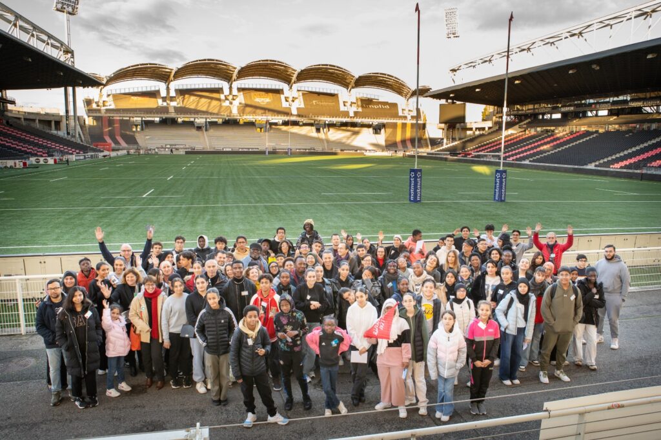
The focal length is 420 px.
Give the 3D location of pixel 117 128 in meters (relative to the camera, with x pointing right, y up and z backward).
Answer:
(-39.88, 17.20, -78.94)

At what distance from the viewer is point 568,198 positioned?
24078mm

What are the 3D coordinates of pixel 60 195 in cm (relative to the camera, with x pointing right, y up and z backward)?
(-1427, 128, -2231)

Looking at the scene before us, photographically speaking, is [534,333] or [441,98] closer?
[534,333]

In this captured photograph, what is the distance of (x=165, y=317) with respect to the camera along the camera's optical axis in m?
5.55

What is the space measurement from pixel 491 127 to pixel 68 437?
268ft

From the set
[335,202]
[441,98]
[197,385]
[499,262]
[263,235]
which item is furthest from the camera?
[441,98]

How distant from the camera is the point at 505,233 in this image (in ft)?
32.2

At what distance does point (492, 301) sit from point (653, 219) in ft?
55.1

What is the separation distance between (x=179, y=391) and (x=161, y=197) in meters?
18.4

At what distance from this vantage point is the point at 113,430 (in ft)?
15.4

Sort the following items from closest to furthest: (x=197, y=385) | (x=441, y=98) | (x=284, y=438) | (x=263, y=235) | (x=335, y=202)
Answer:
(x=284, y=438), (x=197, y=385), (x=263, y=235), (x=335, y=202), (x=441, y=98)

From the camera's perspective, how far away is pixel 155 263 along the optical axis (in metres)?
7.43

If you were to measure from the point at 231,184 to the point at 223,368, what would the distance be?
78.0ft

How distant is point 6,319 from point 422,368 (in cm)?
794

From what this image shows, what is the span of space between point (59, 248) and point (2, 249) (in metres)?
1.75

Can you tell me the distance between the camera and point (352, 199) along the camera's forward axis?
880 inches

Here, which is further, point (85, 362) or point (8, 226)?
point (8, 226)

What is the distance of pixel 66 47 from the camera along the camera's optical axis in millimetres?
52844

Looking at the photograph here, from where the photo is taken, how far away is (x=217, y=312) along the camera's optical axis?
16.9ft

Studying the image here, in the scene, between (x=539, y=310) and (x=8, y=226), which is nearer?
(x=539, y=310)

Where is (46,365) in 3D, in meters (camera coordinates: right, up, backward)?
(-4.02, -2.06, -5.98)

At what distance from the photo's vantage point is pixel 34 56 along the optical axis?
122ft
